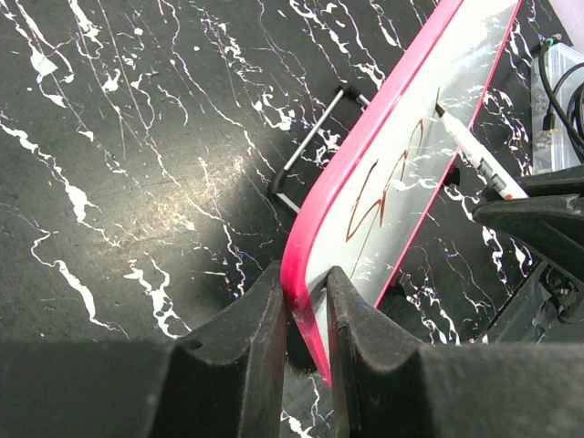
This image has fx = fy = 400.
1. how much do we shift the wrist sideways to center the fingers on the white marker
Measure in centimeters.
8.8 to the right
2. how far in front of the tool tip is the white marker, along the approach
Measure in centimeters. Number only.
7.7
